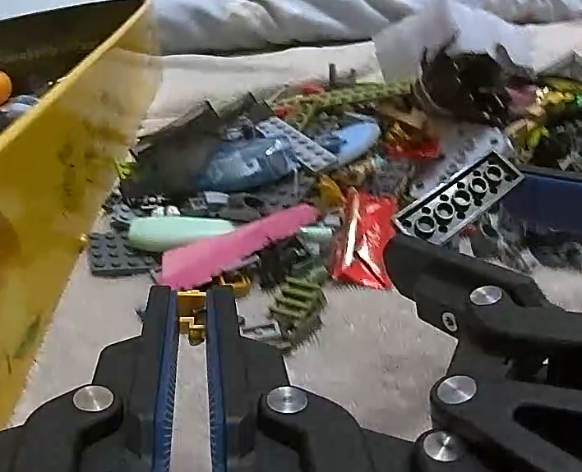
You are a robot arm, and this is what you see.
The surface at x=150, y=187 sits 263 millimetres from the camera.
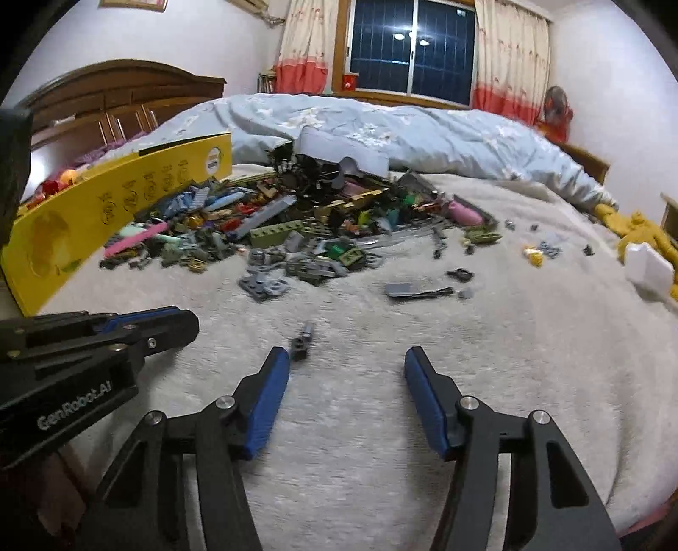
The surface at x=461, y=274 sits 182 millimetres from the camera.
